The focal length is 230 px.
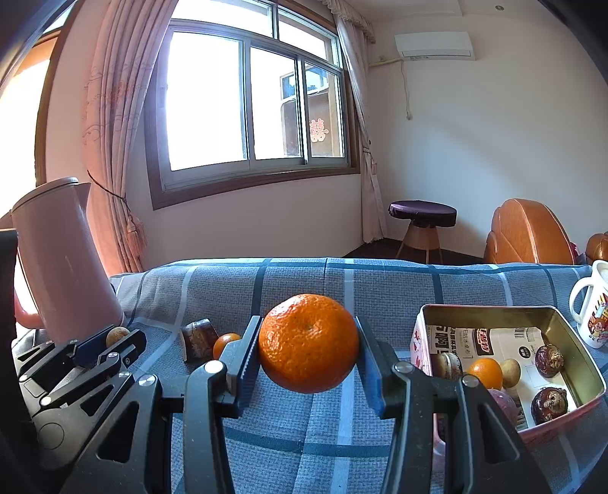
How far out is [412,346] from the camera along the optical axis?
0.663 ft

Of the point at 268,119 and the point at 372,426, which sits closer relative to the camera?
the point at 372,426

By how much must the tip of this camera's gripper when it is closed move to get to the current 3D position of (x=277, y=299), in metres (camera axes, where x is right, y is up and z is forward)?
(-0.034, -0.006, 0.130)

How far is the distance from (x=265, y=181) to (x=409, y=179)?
1.580 m

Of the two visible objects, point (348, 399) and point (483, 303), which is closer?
point (348, 399)

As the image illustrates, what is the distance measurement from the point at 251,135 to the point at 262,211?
47.2 centimetres

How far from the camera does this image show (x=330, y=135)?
6.148 ft

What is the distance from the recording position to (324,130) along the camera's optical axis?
5.886 ft

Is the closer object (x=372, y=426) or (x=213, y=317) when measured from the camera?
(x=372, y=426)

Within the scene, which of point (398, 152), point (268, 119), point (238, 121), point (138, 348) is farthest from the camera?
point (398, 152)

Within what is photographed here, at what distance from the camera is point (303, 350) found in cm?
8.6

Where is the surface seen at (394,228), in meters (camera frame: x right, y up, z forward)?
(0.937, 0.353, 2.357)

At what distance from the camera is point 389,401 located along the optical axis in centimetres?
6.3

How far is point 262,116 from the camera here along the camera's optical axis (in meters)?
1.287

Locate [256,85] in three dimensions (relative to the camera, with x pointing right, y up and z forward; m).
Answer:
(-0.321, 1.138, 1.170)

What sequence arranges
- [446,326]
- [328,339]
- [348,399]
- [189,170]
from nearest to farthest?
[328,339], [348,399], [446,326], [189,170]

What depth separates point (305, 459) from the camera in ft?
0.397

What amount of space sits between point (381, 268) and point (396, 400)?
0.211m

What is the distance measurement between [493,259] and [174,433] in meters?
2.014

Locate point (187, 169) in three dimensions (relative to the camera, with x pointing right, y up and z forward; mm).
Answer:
(-584, 450, 973)

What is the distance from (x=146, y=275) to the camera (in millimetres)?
309

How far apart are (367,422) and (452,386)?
0.377 ft

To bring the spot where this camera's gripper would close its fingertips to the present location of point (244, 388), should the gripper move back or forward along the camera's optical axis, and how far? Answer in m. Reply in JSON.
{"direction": "back", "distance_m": 0.056}

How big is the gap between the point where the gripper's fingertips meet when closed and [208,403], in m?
0.080

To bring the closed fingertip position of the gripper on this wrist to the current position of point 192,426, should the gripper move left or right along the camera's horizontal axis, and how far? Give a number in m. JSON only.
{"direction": "left", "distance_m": 0.032}

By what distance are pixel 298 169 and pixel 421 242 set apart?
3.768 feet

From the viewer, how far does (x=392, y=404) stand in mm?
61
